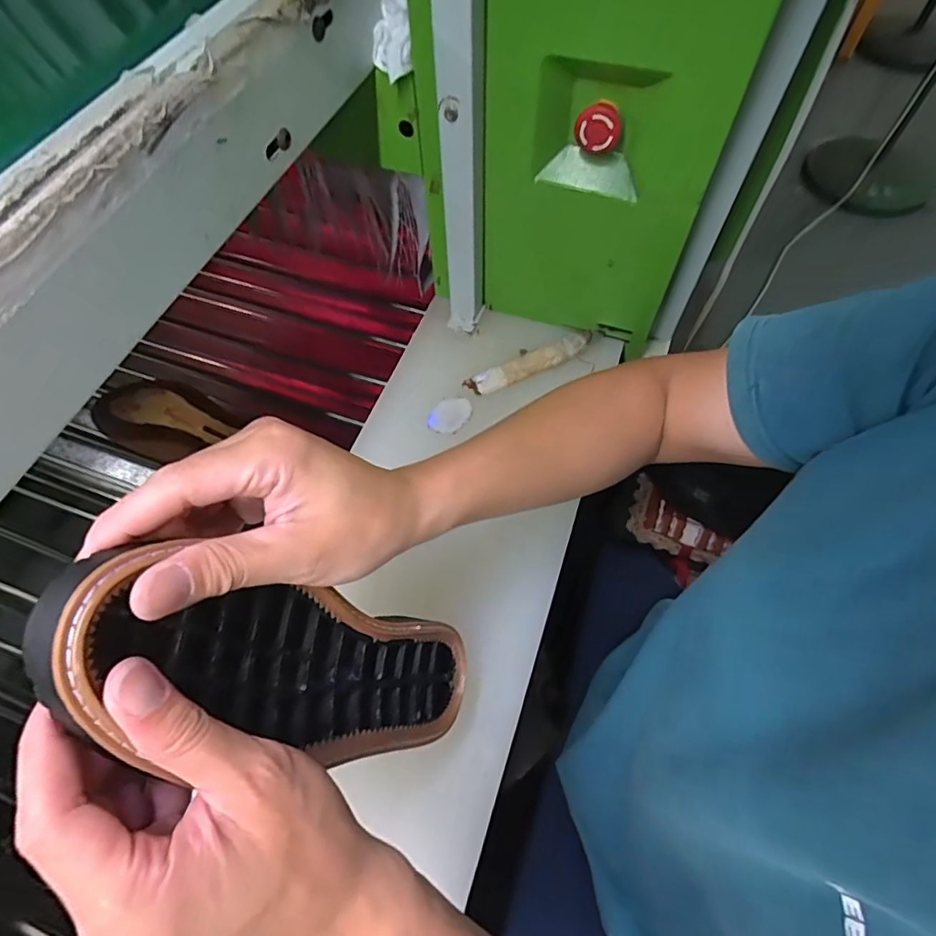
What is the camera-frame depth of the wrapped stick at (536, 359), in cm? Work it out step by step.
Opposite edges: (467, 389), (591, 337)
Actual size across the line of sight ≈ 14.8 cm
Size in the image = sqrt((591 - 467)^2 + (389 - 337)^2) = 134 px
Focal length ≈ 520 px
Depth = focal length * actual size / size in the image = 520 * 14.8 / 134 = 57.4 cm
